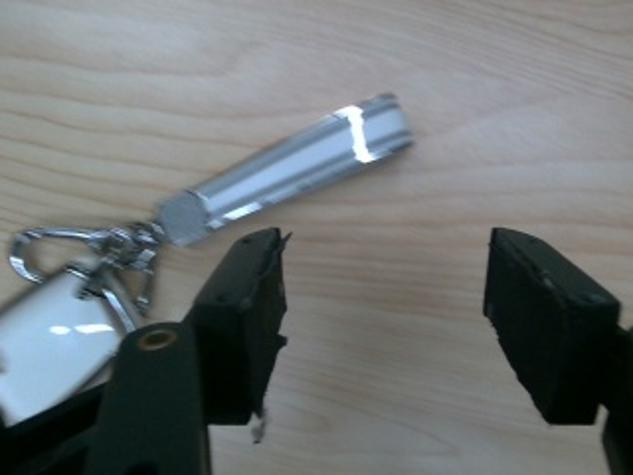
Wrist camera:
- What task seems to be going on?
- Possibly picking up a keychain
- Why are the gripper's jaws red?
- They aren't red; they're black
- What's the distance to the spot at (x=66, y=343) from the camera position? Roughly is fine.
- 16 cm or so.
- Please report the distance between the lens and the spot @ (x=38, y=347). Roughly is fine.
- Estimated at 16 cm.
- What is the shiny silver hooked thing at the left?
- A metal clasp
